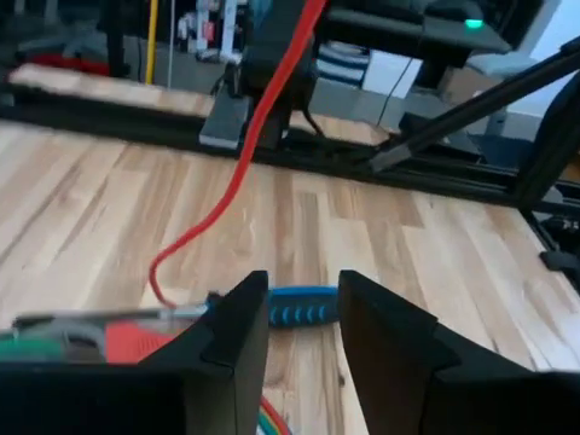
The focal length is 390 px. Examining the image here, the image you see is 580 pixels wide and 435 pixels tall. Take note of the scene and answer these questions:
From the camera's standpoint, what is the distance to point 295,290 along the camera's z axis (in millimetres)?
323

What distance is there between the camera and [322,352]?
322mm

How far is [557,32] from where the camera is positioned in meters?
2.851

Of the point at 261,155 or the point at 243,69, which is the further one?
the point at 261,155

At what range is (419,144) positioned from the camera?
1.658ft

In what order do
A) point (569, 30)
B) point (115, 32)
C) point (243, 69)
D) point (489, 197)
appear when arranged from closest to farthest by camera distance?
point (243, 69), point (489, 197), point (115, 32), point (569, 30)

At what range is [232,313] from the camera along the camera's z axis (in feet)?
0.246

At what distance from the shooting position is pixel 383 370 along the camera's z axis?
73mm

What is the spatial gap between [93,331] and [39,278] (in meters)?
0.121

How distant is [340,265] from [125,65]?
218.0cm

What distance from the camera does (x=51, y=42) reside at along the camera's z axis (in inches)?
96.50

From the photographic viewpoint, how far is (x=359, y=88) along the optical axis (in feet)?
10.108

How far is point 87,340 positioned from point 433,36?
804 mm

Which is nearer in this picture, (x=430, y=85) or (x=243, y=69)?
(x=243, y=69)

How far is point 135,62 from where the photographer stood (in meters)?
2.467

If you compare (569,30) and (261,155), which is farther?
(569,30)

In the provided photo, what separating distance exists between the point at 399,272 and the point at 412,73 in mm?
3110

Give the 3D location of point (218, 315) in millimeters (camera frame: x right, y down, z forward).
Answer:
(-14, 19, 74)

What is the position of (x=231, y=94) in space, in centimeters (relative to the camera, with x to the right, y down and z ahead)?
(-9.2, -19.1, 60.4)

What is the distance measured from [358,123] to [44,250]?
509mm

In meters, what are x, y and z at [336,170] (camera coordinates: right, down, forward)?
(0.060, -0.062, 0.527)

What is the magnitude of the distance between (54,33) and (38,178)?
9.150 ft

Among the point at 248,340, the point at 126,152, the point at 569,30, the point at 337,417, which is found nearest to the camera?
the point at 248,340
